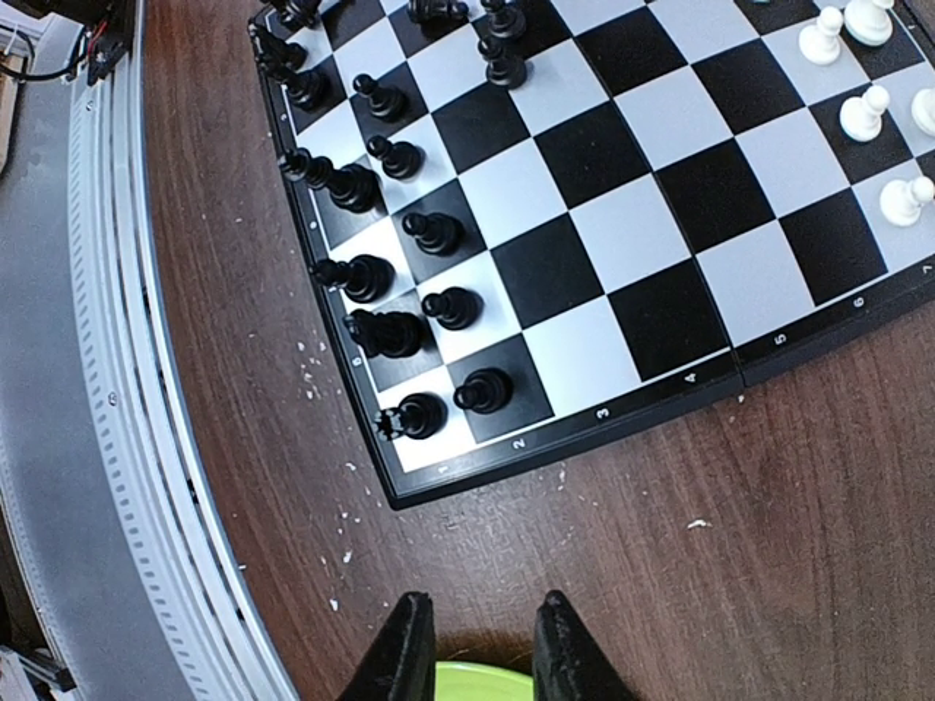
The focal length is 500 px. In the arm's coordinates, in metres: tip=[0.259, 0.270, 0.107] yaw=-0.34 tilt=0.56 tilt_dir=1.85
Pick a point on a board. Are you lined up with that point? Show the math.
Board: at (680, 237)
Where the gripper would land: (568, 495)
Error right in the picture: about 0.044 m
Error up in the picture: about 0.092 m
Picture right, in the arm's axes = (cos(yaw), sin(yaw)) = (cos(-0.34), sin(-0.34)) = (0.943, -0.333)
Picture up, in the arm's axes = (-sin(yaw), cos(yaw)) = (0.333, 0.943)
Move = error right * picture right + error up * picture up = 0.044 * (0.943, -0.333) + 0.092 * (0.333, 0.943) = (0.072, 0.072) m
Goal = tip + move = (0.259, 0.270) + (0.072, 0.072) = (0.331, 0.342) m
Length of the move = sqrt(0.072^2 + 0.072^2) = 0.102 m
Lined up (within 0.02 m)? 0.102 >= 0.02, so no
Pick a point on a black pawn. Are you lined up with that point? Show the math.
Black pawn: at (401, 159)
Where the gripper would land: (568, 495)
Error right in the picture: about -0.055 m
Error up in the picture: about 0.130 m
Picture right, in the arm's axes = (cos(yaw), sin(yaw)) = (cos(-0.34), sin(-0.34)) = (0.943, -0.333)
Picture up, in the arm's axes = (-sin(yaw), cos(yaw)) = (0.333, 0.943)
Move = error right * picture right + error up * picture up = -0.055 * (0.943, -0.333) + 0.130 * (0.333, 0.943) = (-0.009, 0.141) m
Goal = tip + move = (0.259, 0.270) + (-0.009, 0.141) = (0.250, 0.411) m
Length of the move = sqrt((-0.009)^2 + 0.141^2) = 0.141 m
Lined up (within 0.02 m)? 0.141 >= 0.02, so no
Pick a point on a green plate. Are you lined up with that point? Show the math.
Green plate: at (459, 679)
Where the gripper would land: (568, 495)
Error right in the picture: about -0.046 m
Error up in the picture: about -0.093 m
Picture right, in the arm's axes = (cos(yaw), sin(yaw)) = (cos(-0.34), sin(-0.34)) = (0.943, -0.333)
Picture up, in the arm's axes = (-sin(yaw), cos(yaw)) = (0.333, 0.943)
Move = error right * picture right + error up * picture up = -0.046 * (0.943, -0.333) + (-0.093) * (0.333, 0.943) = (-0.074, -0.072) m
Goal = tip + move = (0.259, 0.270) + (-0.074, -0.072) = (0.185, 0.198) m
Length of the move = sqrt((-0.074)^2 + (-0.072)^2) = 0.103 m
Lined up (within 0.02 m)? 0.103 >= 0.02, so no
